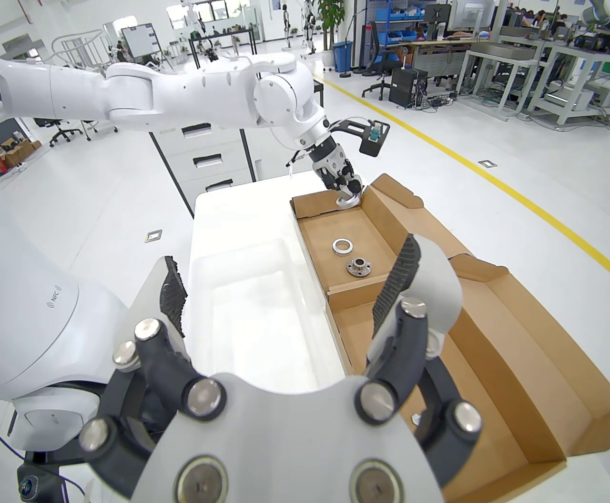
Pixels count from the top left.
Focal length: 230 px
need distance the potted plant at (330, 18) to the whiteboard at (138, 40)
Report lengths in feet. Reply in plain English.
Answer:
Straight line: 12.3 feet.
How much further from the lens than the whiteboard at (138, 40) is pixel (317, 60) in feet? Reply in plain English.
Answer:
Looks like 2.7 feet.
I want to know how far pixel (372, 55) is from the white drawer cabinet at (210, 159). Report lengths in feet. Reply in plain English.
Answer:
They're about 13.3 feet apart.
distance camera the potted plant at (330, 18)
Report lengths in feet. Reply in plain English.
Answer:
Its depth is about 14.6 feet.
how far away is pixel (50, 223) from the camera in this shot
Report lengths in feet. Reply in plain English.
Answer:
Looks like 6.9 feet.
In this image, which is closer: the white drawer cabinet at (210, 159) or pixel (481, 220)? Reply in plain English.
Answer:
The white drawer cabinet at (210, 159), by the look of it.
